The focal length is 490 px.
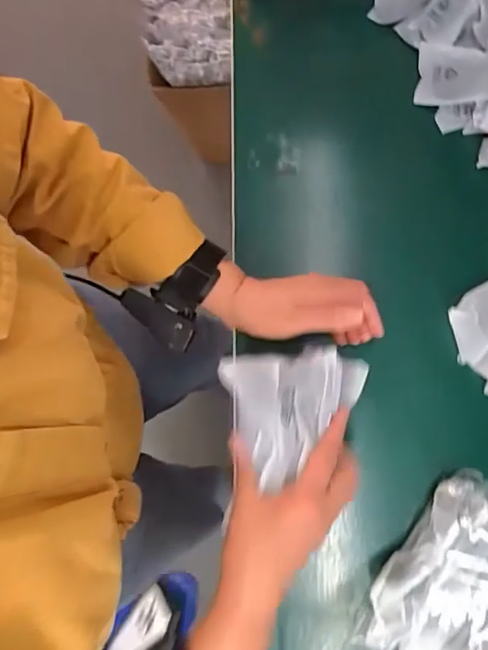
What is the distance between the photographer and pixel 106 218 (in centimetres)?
38.8

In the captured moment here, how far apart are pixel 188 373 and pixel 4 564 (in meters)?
0.520

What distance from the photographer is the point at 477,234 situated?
513 mm

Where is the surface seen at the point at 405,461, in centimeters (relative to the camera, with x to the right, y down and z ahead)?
(16.9, 13.0, 50.1)

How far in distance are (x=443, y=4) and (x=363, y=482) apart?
50.2 centimetres

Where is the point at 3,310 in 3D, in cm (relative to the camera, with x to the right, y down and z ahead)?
(-9.9, -1.1, 23.5)

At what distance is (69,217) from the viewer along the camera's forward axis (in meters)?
0.375

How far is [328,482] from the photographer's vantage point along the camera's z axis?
15.89 inches

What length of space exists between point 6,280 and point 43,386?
0.168 ft

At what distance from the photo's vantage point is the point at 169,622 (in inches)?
14.74

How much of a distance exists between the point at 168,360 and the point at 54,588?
0.395 meters

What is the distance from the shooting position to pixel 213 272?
41.7 centimetres

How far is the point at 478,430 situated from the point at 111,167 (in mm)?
415

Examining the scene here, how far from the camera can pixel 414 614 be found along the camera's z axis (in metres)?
0.443

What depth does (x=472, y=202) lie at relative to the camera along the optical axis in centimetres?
50.4

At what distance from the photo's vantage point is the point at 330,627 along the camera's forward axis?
0.499 m

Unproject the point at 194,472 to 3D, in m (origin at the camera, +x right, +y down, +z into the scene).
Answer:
(-0.070, 0.246, 0.956)

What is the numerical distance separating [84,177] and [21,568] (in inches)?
9.61
